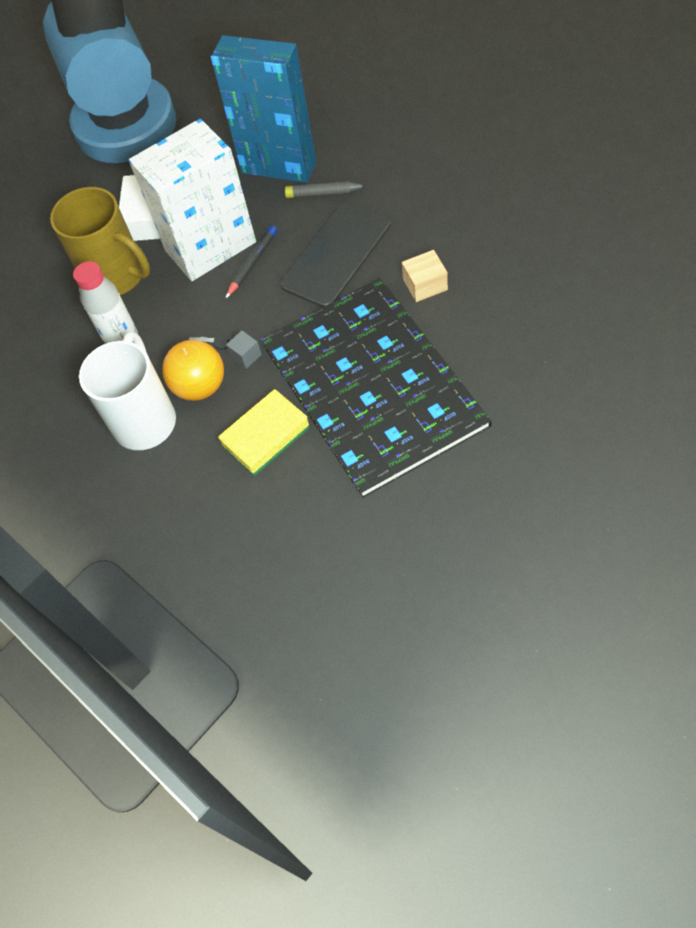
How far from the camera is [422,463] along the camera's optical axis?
1003 millimetres

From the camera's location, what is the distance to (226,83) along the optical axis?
3.639ft

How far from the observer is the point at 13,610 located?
0.48 m

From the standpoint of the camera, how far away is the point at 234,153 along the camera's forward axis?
4.129 ft

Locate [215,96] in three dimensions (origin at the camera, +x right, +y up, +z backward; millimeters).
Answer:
(-189, 523, -1317)

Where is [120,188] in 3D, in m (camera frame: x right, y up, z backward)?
(-0.308, 0.373, -1.249)

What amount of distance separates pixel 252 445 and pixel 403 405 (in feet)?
0.57

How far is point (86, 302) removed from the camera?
3.417ft

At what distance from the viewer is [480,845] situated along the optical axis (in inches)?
32.18

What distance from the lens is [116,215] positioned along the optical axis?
108.0 centimetres

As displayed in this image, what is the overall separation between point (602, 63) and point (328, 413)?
0.66 m

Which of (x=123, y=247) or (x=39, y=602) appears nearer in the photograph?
(x=39, y=602)

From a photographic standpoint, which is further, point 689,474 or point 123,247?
point 123,247

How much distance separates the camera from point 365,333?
1.08 meters

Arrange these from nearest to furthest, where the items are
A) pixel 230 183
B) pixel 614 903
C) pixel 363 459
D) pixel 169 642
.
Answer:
pixel 614 903 → pixel 169 642 → pixel 363 459 → pixel 230 183

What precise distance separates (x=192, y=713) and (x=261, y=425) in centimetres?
31.5

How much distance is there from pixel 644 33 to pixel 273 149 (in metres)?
0.56

